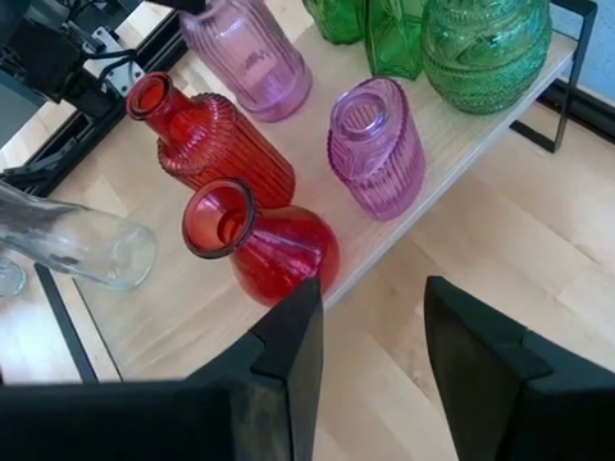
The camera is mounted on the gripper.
<question>Distance, the red vase at [279, 243] to the wide round lip at [217, 254]? Write numbers in words.</question>
<answer>forty-three millimetres</answer>
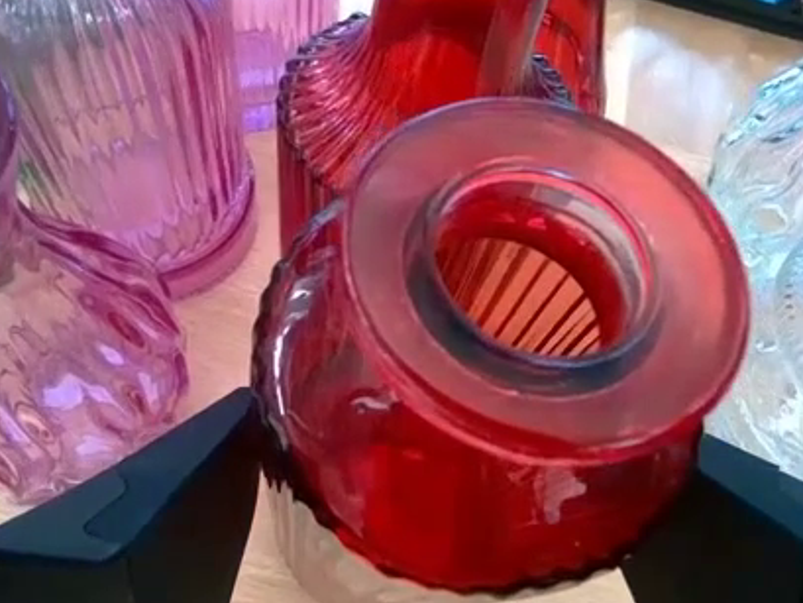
<question>Distance, the pink vase at [34, 378] to the red vase at [440, 415]? Write numbers in words.</question>
<answer>eighty-seven millimetres</answer>
